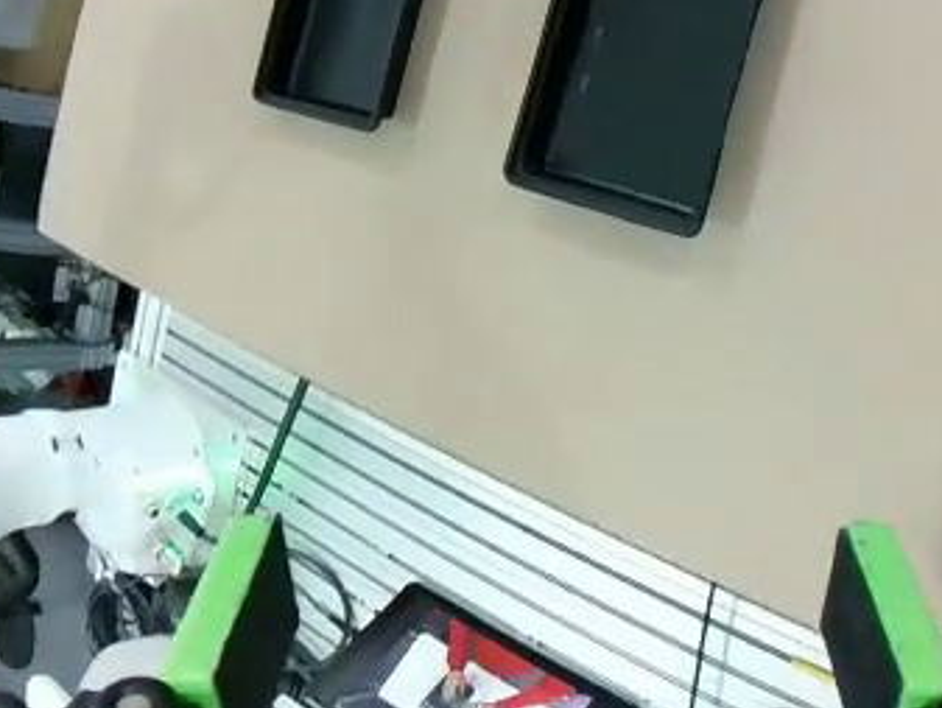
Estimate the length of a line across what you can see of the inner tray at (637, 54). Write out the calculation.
True span ≈ 12.7 cm
Edge pixels: (545, 29), (739, 82)
Apparent span = sqrt((739 - 545)^2 + (82 - 29)^2) = 201 px
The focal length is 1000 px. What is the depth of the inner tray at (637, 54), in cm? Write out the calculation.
Distance from the camera = focal length * true span / apparent span = 1000 * 12.7 / 201 = 63.2 cm
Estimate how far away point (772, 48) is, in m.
0.568
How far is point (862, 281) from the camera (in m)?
0.537
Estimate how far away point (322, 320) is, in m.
0.750
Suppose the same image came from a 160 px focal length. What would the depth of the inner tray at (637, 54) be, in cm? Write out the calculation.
Distance from the camera = focal length * true span / apparent span = 160 * 12.7 / 201 = 10.1 cm
